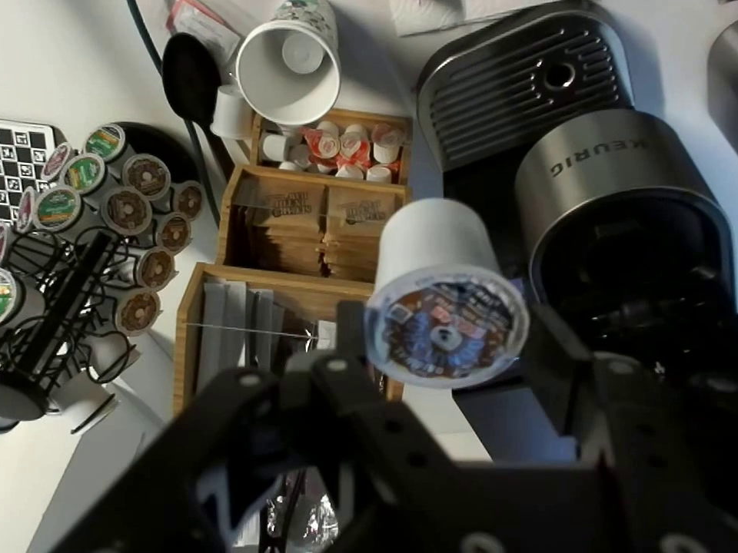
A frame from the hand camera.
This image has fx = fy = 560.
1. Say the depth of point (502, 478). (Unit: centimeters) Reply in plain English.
Approximately 9.4 cm.
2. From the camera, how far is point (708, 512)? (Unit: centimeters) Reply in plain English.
7.8 cm.
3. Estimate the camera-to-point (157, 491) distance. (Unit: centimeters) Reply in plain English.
Depth: 8.5 cm.
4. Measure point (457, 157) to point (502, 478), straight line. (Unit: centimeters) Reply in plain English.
Around 54.7 cm.
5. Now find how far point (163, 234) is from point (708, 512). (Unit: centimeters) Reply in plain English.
I'd say 58.0 cm.
